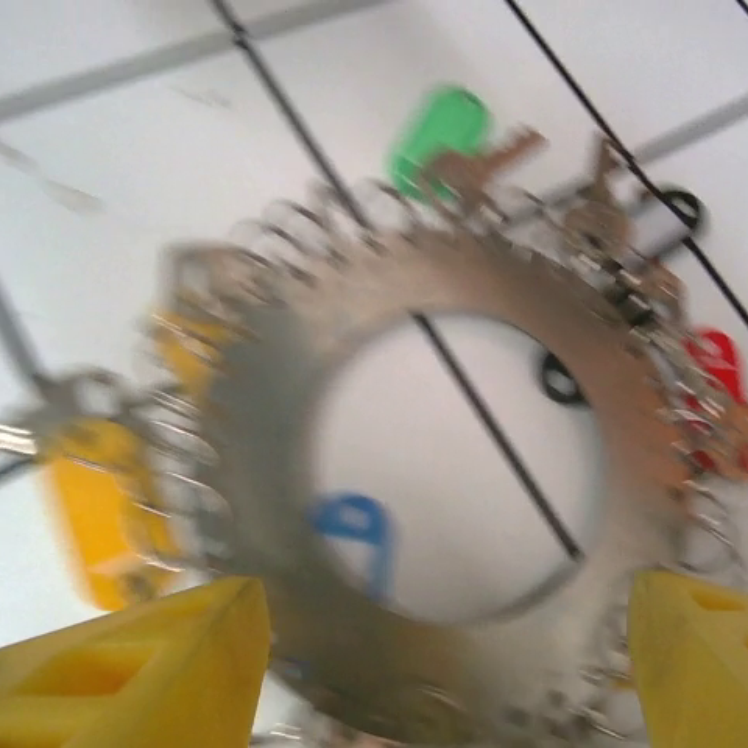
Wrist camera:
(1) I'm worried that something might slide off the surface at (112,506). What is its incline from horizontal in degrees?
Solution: 1°.
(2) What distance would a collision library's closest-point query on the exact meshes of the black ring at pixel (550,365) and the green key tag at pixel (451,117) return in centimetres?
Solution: 6.4 cm.
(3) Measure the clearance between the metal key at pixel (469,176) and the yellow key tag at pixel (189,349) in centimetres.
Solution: 7.5 cm.
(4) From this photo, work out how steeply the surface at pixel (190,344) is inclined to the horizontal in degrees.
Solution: 5°.
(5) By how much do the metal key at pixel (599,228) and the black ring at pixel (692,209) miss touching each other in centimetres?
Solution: 1.7 cm.
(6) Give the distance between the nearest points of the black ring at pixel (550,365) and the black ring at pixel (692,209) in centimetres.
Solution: 7.6 cm.
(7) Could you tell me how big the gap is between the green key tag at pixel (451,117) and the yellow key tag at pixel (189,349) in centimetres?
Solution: 7.0 cm.
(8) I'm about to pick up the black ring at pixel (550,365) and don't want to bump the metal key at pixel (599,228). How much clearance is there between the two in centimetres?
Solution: 3.7 cm.
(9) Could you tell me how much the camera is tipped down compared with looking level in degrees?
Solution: 71°.
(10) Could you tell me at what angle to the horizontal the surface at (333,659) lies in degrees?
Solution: 12°.
